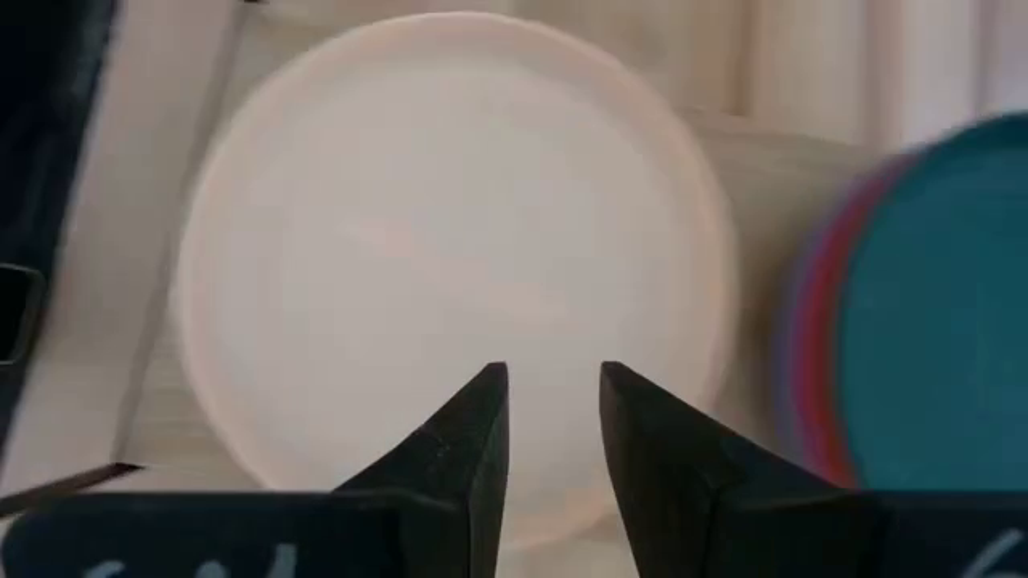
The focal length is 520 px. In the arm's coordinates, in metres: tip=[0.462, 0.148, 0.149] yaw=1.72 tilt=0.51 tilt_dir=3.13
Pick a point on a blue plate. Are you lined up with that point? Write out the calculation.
Blue plate: at (934, 315)
Where the gripper would land: (506, 372)
Gap right in the image ≈ 0.154 m
Gap up in the image ≈ 0.020 m
Image right, in the arm's axes = (cos(yaw), sin(yaw)) = (cos(1.72), sin(1.72)) = (-0.149, 0.989)
Image up, in the arm's axes = (-sin(yaw), cos(yaw)) = (-0.989, -0.149)
Move = gap right × image right + gap up × image up = 0.154 × (-0.149, 0.989) + 0.020 × (-0.989, -0.149) = (-0.043, 0.149) m
Goal = tip + move = (0.462, 0.148) + (-0.043, 0.149) = (0.419, 0.297) m
Length of the move = √((-0.043)² + 0.149²) = 0.155 m
Lined up (within 0.02 m)? 0.155 ≥ 0.02, so no
